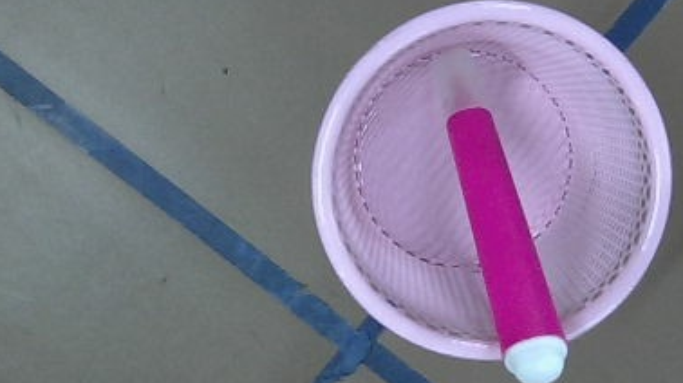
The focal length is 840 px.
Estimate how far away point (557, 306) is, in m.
0.24
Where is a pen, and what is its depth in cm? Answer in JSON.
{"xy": [501, 235], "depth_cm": 21.7}
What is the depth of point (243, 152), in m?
0.30
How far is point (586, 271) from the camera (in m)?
0.25
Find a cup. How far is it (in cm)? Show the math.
Location: (326, 186)
Opposite edges: (316, 225), (663, 130)
Size in the image = sqrt((663 - 316)^2 + (225 - 130)^2) = 360 px
Actual size ≈ 9.0 cm
Depth = focal length * actual size / size in the image = 840 * 9.0 / 360 = 21.0 cm
